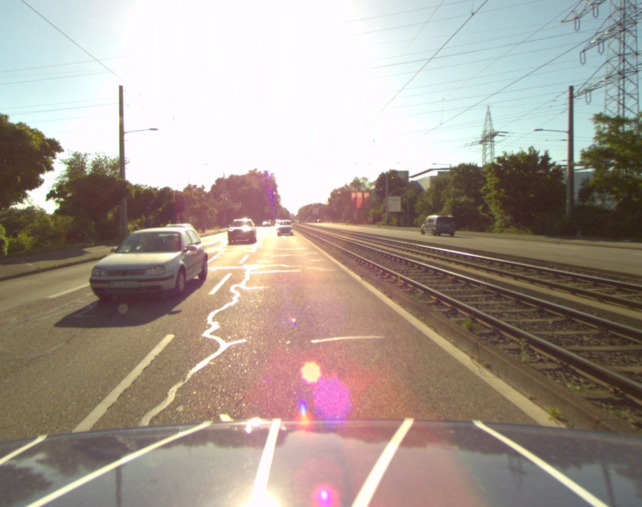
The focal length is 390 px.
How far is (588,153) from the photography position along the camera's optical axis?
2997 cm

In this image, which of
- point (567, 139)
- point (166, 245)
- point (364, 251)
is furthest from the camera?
point (567, 139)

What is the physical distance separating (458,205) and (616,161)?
791 inches

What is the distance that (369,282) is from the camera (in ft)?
30.8

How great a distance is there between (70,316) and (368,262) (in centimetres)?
1110

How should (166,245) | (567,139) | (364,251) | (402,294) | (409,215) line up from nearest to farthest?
1. (402,294)
2. (166,245)
3. (364,251)
4. (567,139)
5. (409,215)

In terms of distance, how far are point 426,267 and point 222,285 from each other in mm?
7604

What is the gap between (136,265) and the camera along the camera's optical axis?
24.2 ft

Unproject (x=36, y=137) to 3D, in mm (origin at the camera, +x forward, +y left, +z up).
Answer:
(13304, 10806, 4368)

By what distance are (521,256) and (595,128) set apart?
67.1 feet

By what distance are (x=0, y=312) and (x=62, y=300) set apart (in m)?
1.19

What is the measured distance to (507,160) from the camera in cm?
3770

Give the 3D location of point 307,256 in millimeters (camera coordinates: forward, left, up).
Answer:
(16656, 696, -105)

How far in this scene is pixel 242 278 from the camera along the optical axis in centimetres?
1109

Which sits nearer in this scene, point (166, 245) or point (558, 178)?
point (166, 245)

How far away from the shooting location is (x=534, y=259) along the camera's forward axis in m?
15.9

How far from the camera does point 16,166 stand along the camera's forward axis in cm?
1311

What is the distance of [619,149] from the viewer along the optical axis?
94.9 ft

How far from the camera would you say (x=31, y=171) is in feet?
46.3

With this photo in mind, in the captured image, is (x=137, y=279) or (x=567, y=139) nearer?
(x=137, y=279)

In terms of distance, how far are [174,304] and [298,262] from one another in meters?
7.25

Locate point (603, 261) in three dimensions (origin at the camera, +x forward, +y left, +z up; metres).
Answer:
(15.74, -10.19, -0.20)

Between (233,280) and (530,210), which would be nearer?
(233,280)
